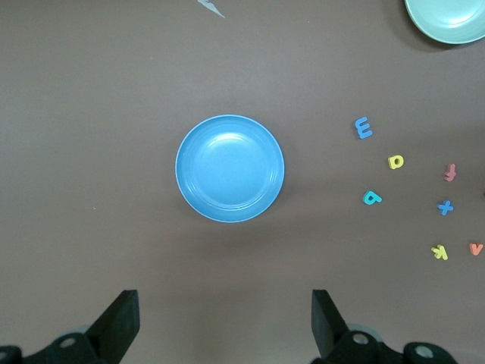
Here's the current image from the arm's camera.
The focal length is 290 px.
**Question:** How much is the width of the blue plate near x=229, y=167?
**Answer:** roughly 19.6 cm

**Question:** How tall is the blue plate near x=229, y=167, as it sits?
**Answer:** roughly 1.9 cm

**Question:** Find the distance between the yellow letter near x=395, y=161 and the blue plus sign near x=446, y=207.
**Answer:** roughly 14.2 cm

